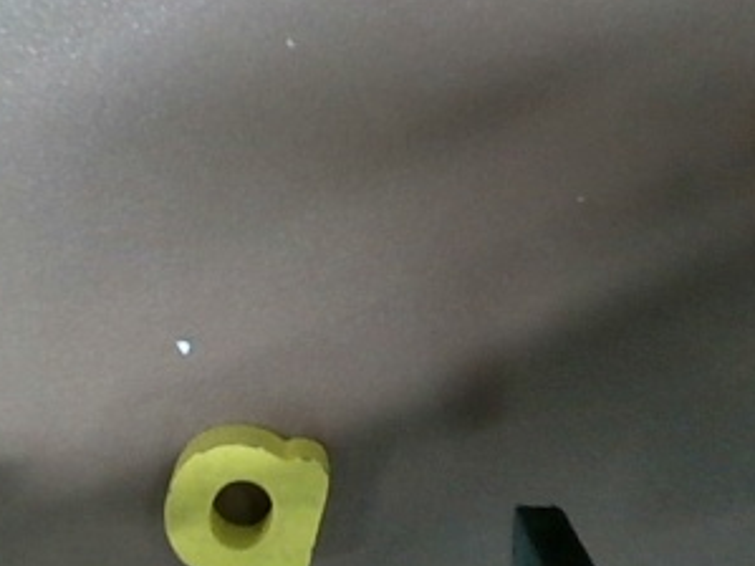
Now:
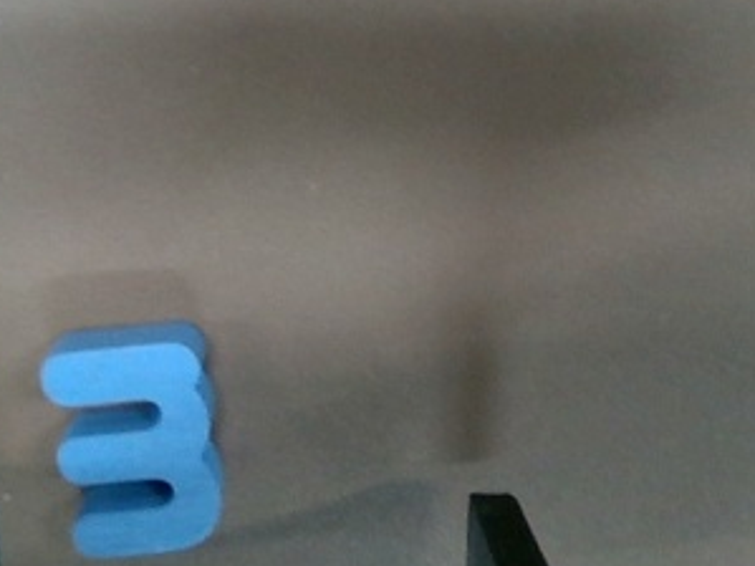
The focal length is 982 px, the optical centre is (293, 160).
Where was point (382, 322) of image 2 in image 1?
out of view
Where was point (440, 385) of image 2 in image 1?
out of view
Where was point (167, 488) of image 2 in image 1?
out of view
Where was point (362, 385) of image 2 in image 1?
out of view
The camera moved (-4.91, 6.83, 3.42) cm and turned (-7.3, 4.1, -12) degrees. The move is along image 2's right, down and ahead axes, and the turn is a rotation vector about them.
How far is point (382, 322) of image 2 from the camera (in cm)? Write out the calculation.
In image 1: out of view, so can't triangulate
Depth by eye ≈ 15.2 cm
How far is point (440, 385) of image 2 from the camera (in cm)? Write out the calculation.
In image 1: out of view, so can't triangulate
Depth by eye ≈ 15.5 cm
